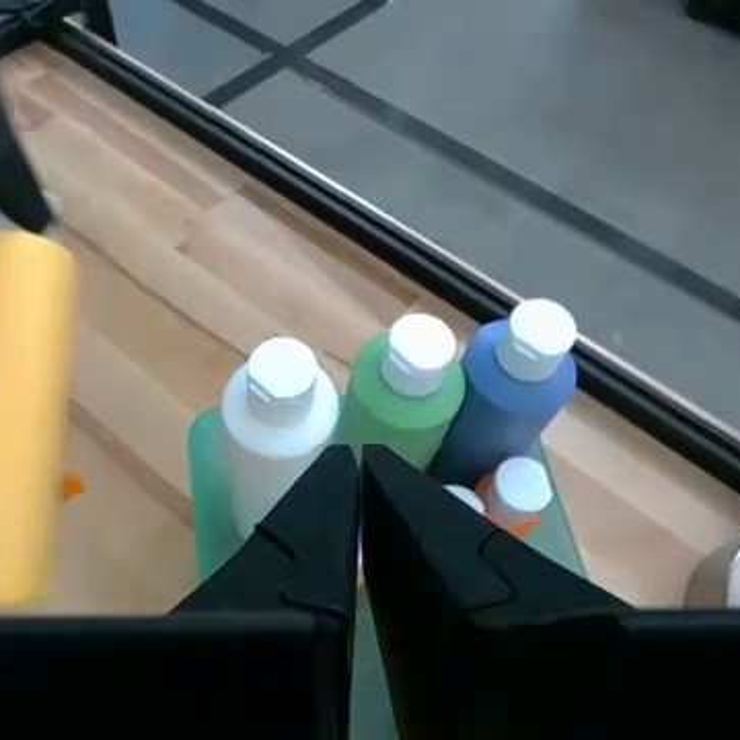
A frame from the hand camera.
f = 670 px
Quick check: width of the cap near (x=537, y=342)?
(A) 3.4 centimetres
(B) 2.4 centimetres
B

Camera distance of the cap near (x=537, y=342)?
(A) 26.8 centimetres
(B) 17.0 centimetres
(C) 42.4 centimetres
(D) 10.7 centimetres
A

